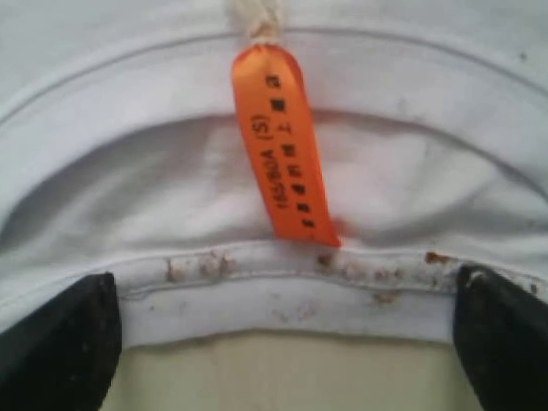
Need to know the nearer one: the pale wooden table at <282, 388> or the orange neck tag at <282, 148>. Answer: The orange neck tag.
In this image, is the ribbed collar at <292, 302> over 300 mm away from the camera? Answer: Nope.
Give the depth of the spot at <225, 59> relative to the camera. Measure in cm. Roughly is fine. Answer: About 11 cm.
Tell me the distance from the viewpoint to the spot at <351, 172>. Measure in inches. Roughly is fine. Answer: About 4 in.
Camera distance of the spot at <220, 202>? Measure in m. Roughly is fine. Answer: About 0.12 m.
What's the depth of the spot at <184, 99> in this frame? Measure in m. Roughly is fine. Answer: About 0.11 m.
